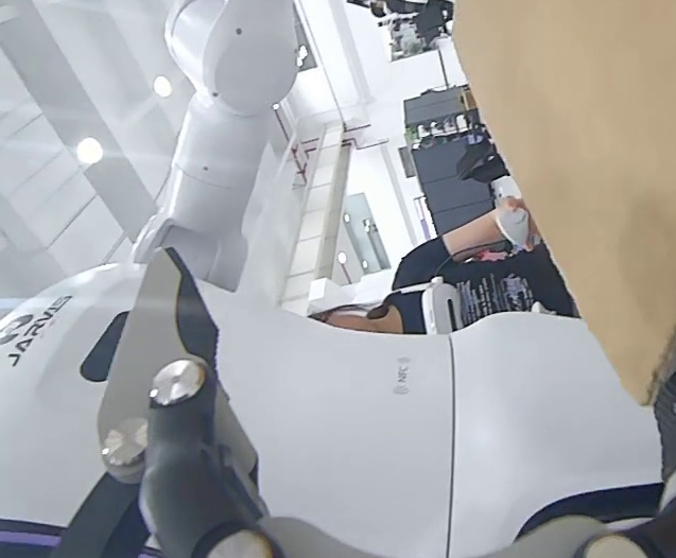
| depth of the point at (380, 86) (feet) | 21.4 |
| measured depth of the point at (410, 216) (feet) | 22.1 |
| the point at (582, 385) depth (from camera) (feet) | 1.2 |
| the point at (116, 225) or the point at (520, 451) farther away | point at (116, 225) |
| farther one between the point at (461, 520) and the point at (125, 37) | point at (125, 37) |
